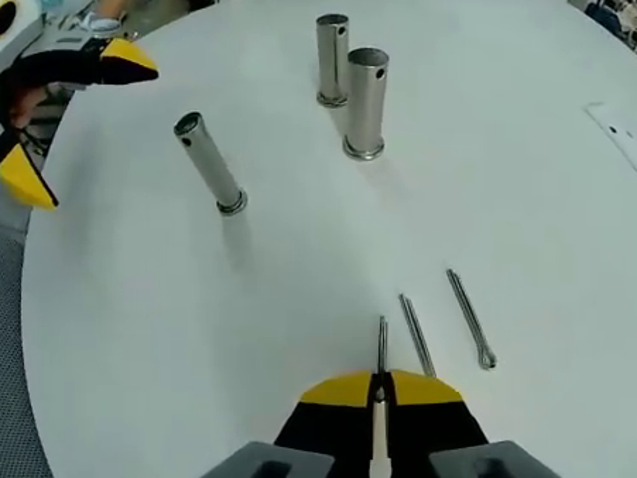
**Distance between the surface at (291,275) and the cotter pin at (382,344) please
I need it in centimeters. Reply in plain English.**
Around 5.6 centimetres, point to point.

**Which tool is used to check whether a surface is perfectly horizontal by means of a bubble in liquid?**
A spirit level

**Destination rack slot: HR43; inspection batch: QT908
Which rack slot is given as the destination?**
The destination rack slot is HR43.

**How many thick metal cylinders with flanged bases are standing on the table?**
There are three thick metal cylinders on the table.

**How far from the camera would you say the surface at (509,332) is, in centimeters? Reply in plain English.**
Looks like 12.4 centimetres.

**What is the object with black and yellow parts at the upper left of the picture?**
It appears to be another gripper with yellow-tipped black fingers.

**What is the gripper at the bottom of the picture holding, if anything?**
A thin metal pin

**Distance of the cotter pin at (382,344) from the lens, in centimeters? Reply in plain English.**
13.0 centimetres.

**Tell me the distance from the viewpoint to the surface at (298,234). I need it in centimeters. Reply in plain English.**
Close to 16.0 centimetres.

